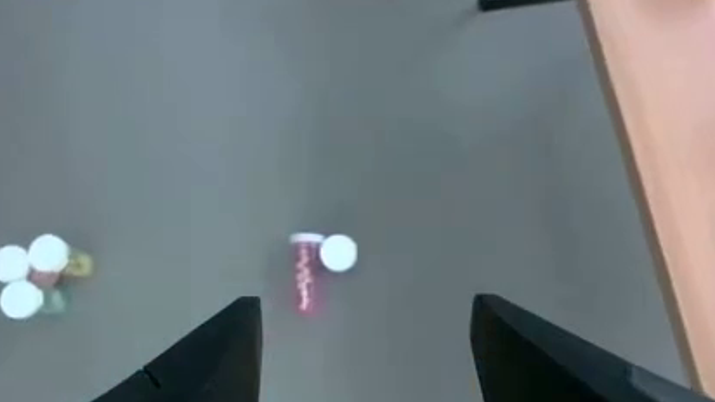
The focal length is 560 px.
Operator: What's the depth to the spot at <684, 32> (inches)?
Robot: about 14.5 in
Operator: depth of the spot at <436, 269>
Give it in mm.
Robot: about 464 mm
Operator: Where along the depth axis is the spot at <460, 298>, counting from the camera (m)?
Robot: about 0.459 m
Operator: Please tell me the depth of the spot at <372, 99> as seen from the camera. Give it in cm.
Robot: about 50.0 cm
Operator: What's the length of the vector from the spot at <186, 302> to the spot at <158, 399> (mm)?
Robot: about 399 mm
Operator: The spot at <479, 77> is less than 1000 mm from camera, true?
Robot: yep
